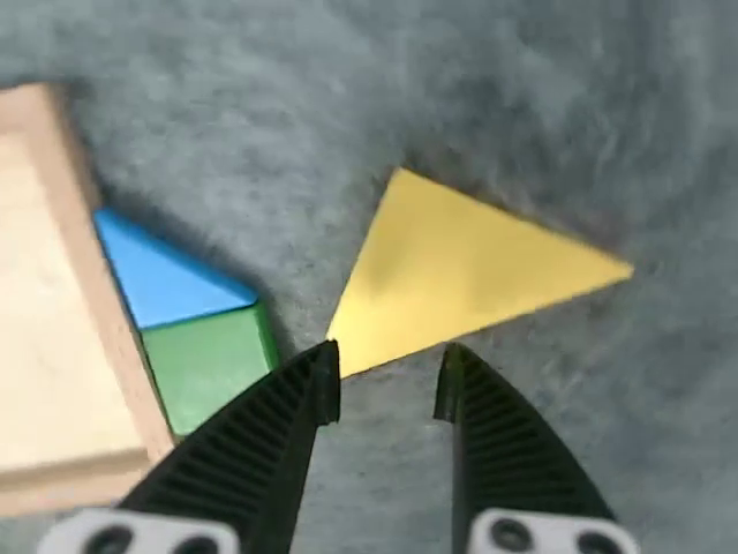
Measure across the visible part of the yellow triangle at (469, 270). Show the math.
Physical size ≈ 4.2 cm
Endpoints: (439, 185), (488, 324)
Apparent size = √((488 − 439)² + (324 − 185)²) = 147 px
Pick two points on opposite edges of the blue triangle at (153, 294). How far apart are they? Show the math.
Physical size ≈ 2.5 cm
Endpoints: (137, 324), (178, 251)
Apparent size = √((178 − 137)² + (324 − 251)²) = 84 px
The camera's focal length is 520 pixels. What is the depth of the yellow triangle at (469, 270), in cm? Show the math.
Depth = focal length × physical size ÷ apparent size = 520 × 4.2 ÷ 147 = 14.9 cm
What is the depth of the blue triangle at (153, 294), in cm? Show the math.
Depth = focal length × physical size ÷ apparent size = 520 × 2.5 ÷ 84 = 15.5 cm
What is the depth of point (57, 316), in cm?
15.6
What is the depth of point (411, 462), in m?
0.168
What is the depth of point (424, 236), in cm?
14.1
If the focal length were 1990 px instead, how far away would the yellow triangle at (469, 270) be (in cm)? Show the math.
Depth = focal length × physical size ÷ apparent size = 1990 × 4.2 ÷ 147 = 56.9 cm
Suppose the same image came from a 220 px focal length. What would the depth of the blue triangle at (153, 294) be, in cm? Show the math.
Depth = focal length × physical size ÷ apparent size = 220 × 2.5 ÷ 84 = 6.5 cm
